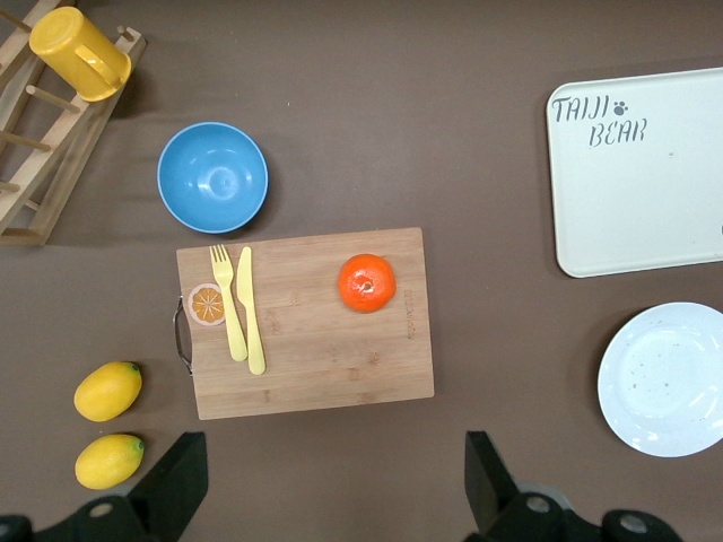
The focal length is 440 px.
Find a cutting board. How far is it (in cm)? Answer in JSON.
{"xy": [332, 356], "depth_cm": 60.1}
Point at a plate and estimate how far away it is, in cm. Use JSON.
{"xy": [661, 367], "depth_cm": 63.0}
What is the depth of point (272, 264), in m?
0.587
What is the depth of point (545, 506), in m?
0.102
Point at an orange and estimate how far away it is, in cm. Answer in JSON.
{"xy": [367, 281], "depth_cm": 53.7}
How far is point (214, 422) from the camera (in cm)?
61.6
